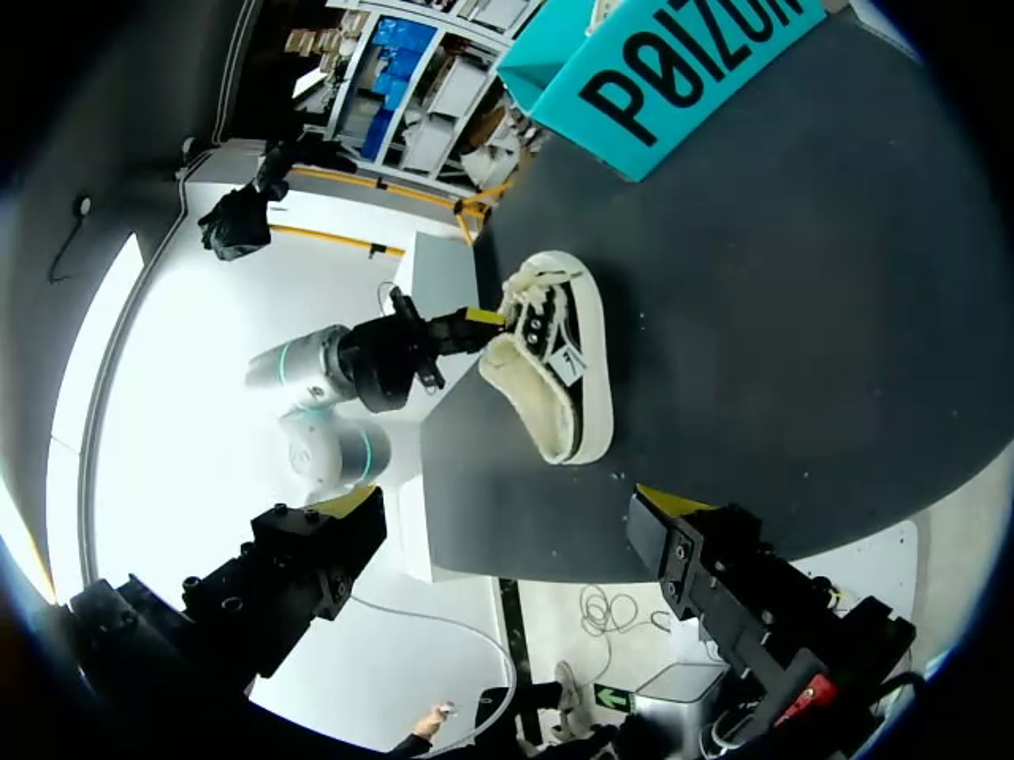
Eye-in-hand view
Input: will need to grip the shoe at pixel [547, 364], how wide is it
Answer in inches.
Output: about 5.3 inches
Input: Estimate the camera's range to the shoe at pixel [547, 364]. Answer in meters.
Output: about 0.304 meters
